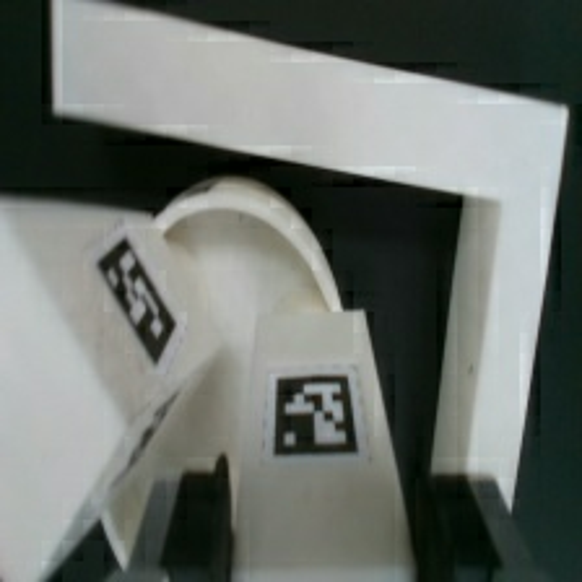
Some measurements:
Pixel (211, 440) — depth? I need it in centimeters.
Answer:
17.2 cm
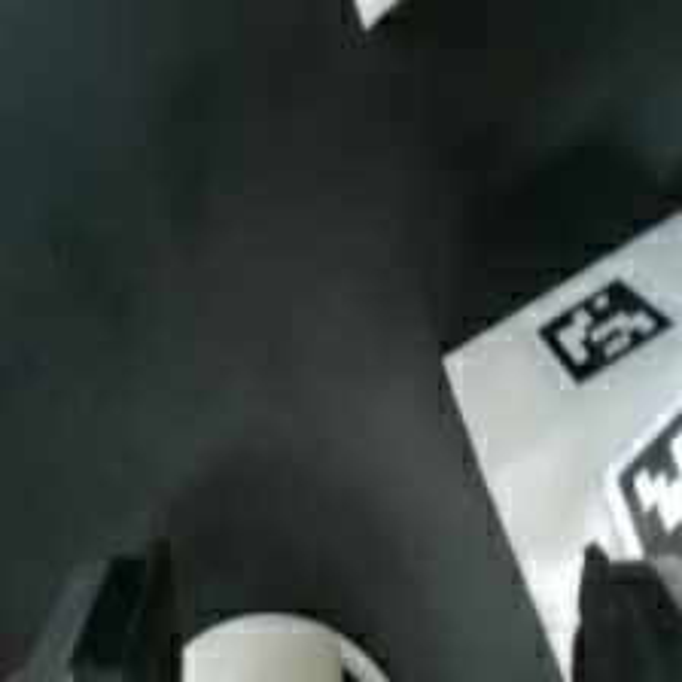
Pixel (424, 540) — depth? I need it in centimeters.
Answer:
13.3 cm
